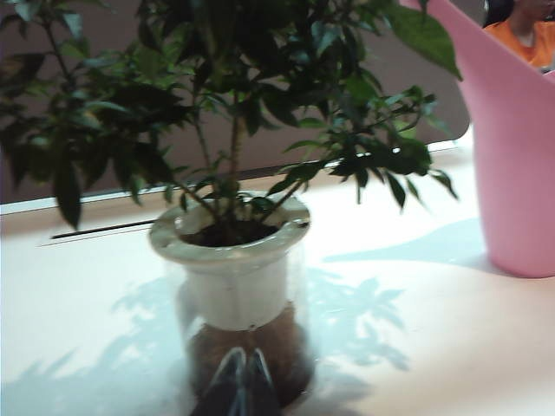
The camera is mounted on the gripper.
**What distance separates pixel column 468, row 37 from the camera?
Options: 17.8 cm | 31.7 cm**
31.7 cm

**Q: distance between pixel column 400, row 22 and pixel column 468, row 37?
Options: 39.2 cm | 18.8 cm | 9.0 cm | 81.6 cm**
18.8 cm

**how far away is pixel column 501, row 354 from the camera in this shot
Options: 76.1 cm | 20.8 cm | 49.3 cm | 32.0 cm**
32.0 cm

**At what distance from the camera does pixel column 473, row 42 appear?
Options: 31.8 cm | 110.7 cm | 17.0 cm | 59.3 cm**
31.8 cm

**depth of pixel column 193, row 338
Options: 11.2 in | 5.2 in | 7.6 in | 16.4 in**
11.2 in

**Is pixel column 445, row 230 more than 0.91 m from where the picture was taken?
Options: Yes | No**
No

